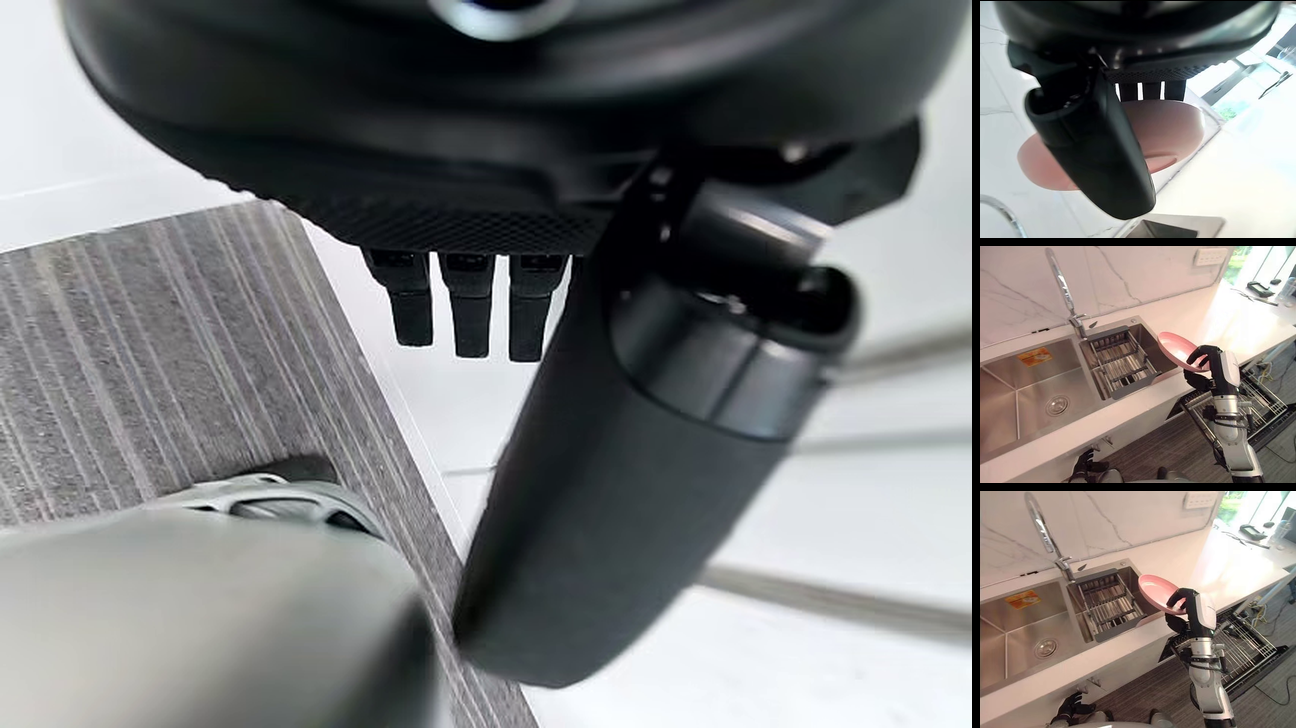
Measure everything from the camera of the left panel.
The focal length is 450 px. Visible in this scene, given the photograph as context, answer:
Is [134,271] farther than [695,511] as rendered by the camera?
Yes

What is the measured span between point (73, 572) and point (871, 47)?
154 mm

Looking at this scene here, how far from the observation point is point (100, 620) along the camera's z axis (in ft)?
0.267

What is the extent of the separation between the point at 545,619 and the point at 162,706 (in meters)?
0.089

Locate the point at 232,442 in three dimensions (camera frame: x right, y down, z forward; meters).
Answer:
(-0.326, 0.067, 0.537)

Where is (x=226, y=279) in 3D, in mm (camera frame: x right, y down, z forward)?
(-349, -132, 563)

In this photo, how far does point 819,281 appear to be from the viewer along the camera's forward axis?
4.5cm

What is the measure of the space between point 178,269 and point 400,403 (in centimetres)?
31.0

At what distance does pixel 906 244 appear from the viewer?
3.89 inches

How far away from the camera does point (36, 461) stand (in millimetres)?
462

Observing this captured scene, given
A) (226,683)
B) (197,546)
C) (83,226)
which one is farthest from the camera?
(83,226)

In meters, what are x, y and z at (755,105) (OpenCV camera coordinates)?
(0.023, -0.026, 0.042)

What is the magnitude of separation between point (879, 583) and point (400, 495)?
0.530m

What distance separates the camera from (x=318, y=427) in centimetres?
57.4

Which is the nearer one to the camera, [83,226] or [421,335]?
[421,335]

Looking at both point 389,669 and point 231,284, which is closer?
point 389,669

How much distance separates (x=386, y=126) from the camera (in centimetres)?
4.4

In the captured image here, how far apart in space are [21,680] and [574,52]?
0.142m

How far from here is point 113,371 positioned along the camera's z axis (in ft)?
1.663

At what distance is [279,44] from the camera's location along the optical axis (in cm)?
3.9

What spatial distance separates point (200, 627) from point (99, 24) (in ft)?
0.325

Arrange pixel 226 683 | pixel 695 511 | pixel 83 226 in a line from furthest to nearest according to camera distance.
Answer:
pixel 83 226 → pixel 226 683 → pixel 695 511

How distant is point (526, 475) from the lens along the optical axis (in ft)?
0.179
